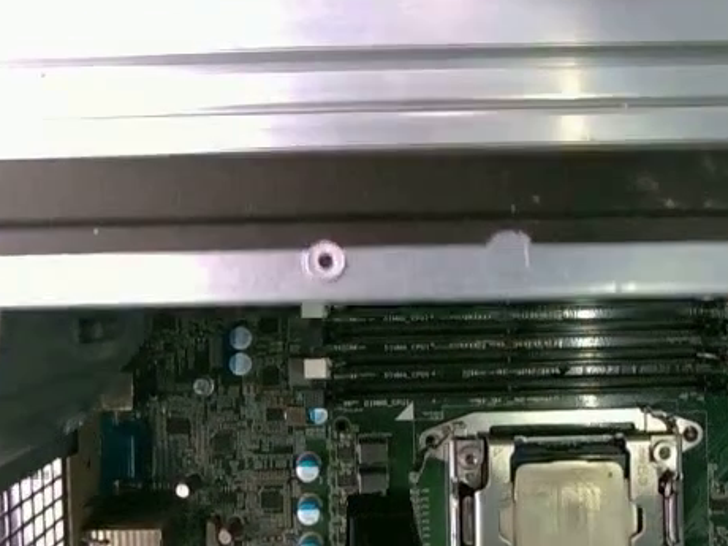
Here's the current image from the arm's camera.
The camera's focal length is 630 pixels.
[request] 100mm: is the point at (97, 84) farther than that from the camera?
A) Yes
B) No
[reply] A
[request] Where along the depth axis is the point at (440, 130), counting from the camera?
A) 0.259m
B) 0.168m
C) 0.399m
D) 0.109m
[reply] A
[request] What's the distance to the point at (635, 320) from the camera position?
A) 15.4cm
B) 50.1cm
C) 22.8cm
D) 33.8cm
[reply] C
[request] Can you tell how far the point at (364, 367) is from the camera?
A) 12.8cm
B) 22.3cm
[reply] B
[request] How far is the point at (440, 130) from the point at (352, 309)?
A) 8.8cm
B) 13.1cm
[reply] A
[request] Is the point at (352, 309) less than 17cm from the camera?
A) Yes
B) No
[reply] B
